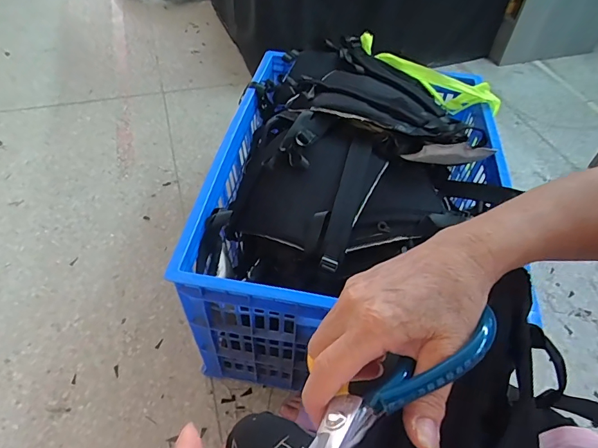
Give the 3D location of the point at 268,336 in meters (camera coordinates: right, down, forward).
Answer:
(-0.062, 0.227, 0.853)

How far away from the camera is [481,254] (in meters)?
0.25

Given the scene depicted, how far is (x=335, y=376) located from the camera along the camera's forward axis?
0.23 metres

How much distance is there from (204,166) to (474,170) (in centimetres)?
96.4

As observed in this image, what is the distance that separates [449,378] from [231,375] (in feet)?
3.03

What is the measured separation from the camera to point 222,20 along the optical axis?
7.794 feet

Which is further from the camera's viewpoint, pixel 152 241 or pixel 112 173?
pixel 112 173

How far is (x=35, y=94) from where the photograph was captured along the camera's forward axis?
6.154 feet

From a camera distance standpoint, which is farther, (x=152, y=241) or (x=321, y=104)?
(x=152, y=241)

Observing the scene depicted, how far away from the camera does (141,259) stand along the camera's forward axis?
1297 millimetres

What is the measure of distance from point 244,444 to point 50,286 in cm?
96.7

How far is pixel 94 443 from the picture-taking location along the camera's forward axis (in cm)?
94.6

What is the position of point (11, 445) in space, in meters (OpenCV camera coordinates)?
(-0.644, 0.497, 0.944)

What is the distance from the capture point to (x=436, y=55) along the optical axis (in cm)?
232.1

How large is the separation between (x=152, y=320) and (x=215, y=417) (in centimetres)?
33.2

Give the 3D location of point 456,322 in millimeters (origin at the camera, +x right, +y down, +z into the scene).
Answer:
(87, 54, 233)

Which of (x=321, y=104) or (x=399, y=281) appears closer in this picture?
(x=399, y=281)

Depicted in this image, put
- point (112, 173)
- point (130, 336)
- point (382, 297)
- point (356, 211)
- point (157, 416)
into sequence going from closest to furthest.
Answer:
point (382, 297)
point (356, 211)
point (157, 416)
point (130, 336)
point (112, 173)

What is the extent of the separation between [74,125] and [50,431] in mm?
1242

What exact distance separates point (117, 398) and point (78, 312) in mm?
290

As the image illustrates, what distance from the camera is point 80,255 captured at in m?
1.30

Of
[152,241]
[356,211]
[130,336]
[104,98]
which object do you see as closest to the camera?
[356,211]

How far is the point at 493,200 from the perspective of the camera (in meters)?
0.88
